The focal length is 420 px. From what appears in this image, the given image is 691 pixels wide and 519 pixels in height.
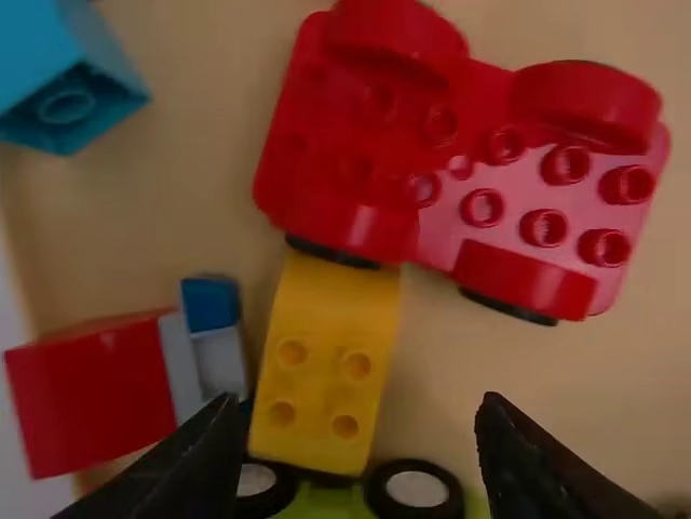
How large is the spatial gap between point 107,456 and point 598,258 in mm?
134

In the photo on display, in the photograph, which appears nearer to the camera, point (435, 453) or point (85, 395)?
point (85, 395)

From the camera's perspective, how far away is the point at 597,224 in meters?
0.104

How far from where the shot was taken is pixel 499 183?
0.337ft

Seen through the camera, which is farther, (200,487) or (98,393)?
(98,393)

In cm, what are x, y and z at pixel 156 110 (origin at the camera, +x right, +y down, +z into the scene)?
(-5.9, -4.5, 12.4)

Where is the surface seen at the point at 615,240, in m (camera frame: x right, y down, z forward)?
(0.065, -0.006, 0.104)

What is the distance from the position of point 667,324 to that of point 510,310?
0.060 m

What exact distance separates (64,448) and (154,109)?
3.71 inches

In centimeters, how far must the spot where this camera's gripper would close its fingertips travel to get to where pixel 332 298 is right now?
3.0

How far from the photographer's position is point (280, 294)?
0.363 feet

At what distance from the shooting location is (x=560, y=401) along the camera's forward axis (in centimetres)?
13.0

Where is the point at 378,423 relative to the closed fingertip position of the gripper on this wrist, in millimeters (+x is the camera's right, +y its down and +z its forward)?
(7, 16, 37)

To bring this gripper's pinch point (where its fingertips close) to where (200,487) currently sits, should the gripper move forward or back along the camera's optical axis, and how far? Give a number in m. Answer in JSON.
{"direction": "back", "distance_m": 0.023}

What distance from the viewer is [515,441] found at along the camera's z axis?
0.237 ft

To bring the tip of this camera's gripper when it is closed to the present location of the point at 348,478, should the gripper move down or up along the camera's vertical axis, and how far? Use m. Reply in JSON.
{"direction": "down", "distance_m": 0.031}

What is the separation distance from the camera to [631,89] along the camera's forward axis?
0.091 metres

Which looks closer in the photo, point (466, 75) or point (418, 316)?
point (466, 75)

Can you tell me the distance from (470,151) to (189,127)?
3.20 inches

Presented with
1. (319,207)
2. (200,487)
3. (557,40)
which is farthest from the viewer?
(557,40)

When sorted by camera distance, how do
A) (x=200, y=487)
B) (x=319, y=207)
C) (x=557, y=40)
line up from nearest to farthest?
(x=200, y=487)
(x=319, y=207)
(x=557, y=40)

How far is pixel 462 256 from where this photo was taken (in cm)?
10.4

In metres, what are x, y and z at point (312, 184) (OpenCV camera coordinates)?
(-0.010, -0.019, 0.100)

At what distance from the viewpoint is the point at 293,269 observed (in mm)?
112

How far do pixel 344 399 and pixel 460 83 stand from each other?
8.3 cm

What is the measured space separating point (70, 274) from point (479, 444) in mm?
127

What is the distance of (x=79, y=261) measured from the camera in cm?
12.9
